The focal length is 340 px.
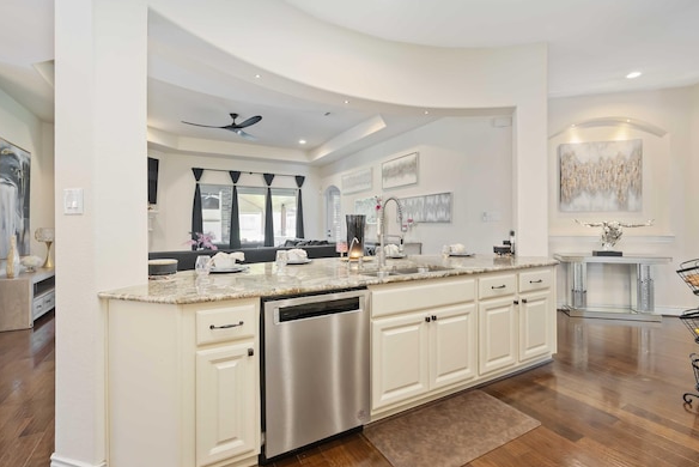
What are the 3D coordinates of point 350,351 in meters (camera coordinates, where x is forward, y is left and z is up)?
(1.84, -0.01, -0.63)

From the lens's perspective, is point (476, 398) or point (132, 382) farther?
point (476, 398)

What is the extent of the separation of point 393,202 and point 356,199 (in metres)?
1.44

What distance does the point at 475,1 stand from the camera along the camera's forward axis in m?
2.65

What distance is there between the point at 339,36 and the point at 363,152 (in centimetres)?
436

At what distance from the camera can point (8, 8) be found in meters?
2.60

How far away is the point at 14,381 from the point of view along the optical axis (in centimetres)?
260

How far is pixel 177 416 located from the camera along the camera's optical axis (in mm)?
1461

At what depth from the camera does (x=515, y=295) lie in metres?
2.52

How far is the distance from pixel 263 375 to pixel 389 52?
115 inches

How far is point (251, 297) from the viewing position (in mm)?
1598

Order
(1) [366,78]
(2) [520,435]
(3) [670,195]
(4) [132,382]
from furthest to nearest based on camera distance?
(3) [670,195] → (1) [366,78] → (2) [520,435] → (4) [132,382]

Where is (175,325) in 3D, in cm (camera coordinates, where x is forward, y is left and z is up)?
(146, 73, -38)

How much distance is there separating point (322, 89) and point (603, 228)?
3951mm

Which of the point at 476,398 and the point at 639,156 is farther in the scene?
the point at 639,156

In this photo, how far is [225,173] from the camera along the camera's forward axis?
8.29 metres

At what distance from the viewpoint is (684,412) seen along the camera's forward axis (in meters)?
2.02

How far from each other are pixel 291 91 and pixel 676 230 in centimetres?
493

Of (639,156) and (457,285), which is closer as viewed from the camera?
(457,285)

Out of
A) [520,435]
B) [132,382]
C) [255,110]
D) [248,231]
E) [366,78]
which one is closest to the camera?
[132,382]

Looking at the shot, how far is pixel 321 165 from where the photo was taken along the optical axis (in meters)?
9.20

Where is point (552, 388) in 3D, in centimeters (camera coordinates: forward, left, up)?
(239, -145, -110)

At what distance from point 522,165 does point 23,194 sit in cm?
608
